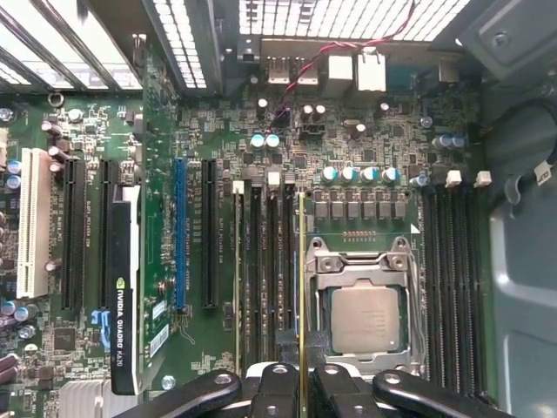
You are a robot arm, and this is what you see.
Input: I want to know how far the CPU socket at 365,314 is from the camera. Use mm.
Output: 214 mm from the camera.
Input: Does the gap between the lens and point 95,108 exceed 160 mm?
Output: yes
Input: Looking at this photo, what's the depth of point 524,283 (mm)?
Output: Maybe 209 mm.
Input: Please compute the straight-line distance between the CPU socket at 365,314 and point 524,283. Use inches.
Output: Around 3.9 in, point to point.
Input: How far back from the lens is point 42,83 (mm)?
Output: The camera is 200 mm from point 42,83.
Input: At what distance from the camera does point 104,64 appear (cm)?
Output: About 18.3 cm from the camera.
